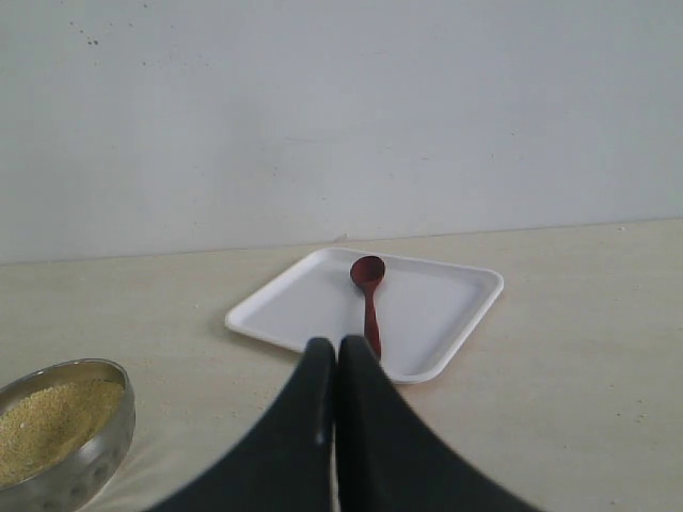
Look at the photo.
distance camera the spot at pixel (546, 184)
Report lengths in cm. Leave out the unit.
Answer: 63.0
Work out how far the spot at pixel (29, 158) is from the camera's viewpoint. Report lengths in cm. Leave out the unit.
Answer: 76.8
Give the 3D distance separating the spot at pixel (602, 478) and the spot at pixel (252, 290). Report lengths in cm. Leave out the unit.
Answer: 42.8
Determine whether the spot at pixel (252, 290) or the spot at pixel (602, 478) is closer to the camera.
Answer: spot at pixel (602, 478)
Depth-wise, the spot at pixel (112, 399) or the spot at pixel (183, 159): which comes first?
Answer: spot at pixel (112, 399)
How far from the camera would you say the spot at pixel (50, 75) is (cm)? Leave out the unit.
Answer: 69.6
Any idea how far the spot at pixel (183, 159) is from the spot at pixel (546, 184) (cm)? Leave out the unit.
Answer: 47.1
